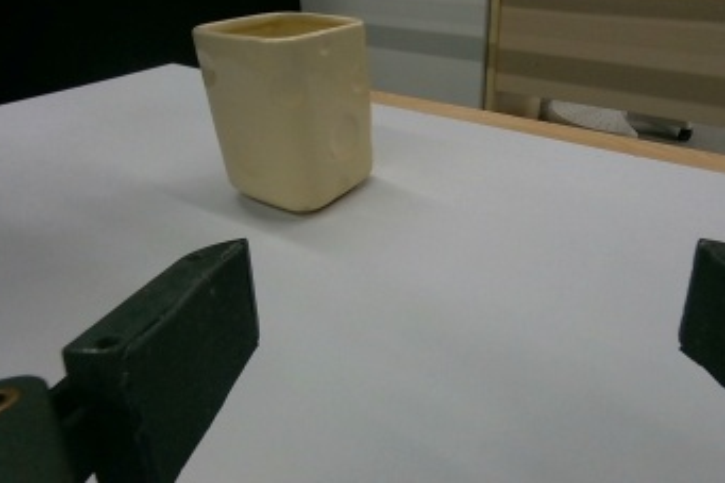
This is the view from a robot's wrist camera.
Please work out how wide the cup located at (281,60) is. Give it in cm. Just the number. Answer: 9.6
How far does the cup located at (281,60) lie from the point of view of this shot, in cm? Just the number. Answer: 24.1
